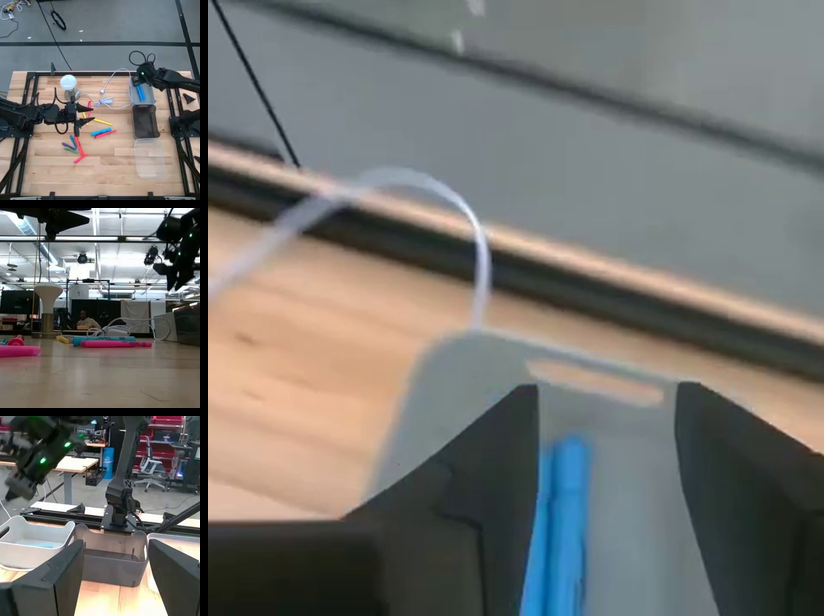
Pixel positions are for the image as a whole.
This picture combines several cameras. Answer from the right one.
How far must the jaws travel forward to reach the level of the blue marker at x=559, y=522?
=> Close to 10.0 centimeters.
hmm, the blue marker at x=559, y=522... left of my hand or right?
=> From what I can see, left.
